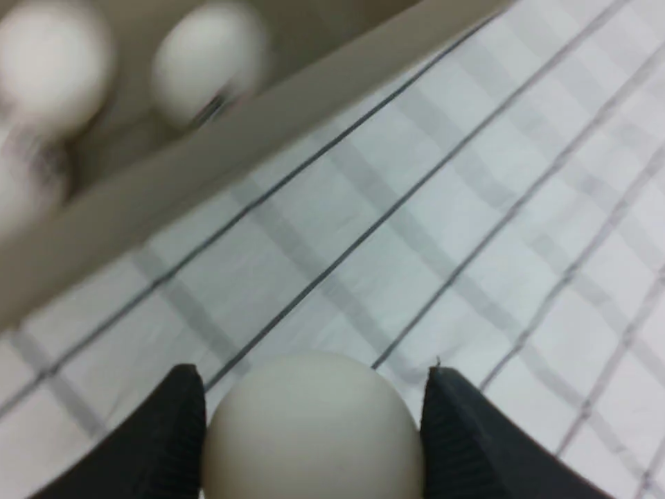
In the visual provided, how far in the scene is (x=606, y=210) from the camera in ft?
0.954

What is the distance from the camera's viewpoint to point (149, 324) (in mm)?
204

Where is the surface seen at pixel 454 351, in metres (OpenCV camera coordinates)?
(0.046, 0.039, 0.240)

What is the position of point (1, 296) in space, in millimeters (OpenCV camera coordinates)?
(-59, 8, 108)

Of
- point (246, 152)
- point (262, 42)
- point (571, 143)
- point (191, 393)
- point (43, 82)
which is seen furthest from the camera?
point (571, 143)

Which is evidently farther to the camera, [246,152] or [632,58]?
[632,58]

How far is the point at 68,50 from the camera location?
0.700 ft

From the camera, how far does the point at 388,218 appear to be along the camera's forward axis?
0.250m

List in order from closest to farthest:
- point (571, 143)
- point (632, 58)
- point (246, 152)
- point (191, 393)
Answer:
point (191, 393) → point (246, 152) → point (571, 143) → point (632, 58)

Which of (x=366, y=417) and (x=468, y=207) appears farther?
(x=468, y=207)

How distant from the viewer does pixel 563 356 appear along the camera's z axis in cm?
25.6

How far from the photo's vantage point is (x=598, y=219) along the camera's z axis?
0.288 metres

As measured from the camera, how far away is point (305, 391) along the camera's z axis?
10.8 cm

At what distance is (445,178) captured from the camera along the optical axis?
0.872 ft

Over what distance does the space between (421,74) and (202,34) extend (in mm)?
103

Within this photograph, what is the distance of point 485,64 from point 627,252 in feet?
0.349

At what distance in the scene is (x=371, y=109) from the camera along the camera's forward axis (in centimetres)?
26.5

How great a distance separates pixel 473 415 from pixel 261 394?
0.036 metres

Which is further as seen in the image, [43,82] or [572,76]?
[572,76]

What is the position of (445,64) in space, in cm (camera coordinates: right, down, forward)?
(5.1, -8.4, 28.7)

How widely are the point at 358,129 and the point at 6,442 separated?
0.558 feet

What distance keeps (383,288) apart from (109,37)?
13.9cm
